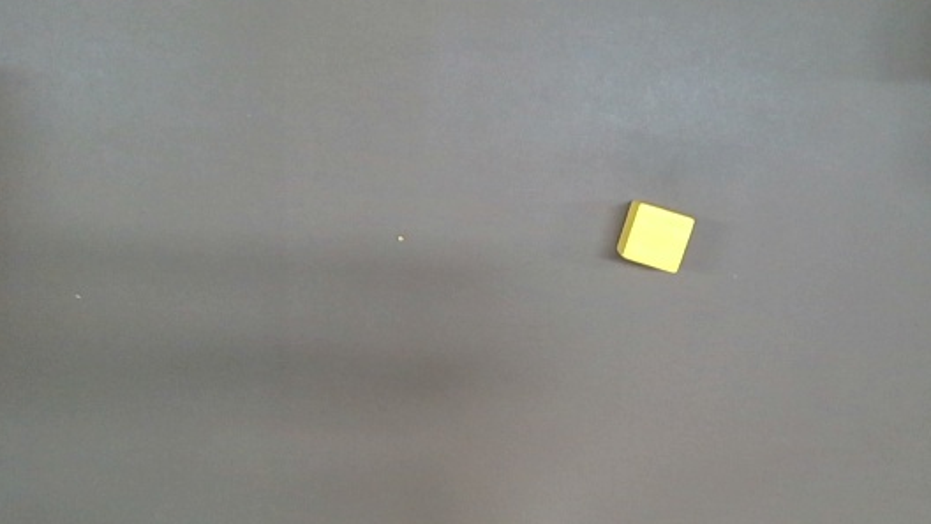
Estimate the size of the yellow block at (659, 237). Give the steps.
Actual size ≈ 5.4 cm
Edges: (625, 227), (685, 246)
Apparent size = √((685 − 625)² + (246 − 227)²) = 63 px
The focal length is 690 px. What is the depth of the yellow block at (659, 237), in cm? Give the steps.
Distance from the camera = focal length × actual size / apparent size = 690 × 5.4 / 63 = 59.1 cm
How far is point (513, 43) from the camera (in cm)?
59.1
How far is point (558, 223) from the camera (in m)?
0.63
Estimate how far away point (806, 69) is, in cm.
59.1
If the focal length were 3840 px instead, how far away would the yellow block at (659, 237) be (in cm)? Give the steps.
Distance from the camera = focal length × actual size / apparent size = 3840 × 5.4 / 63 = 329.1 cm
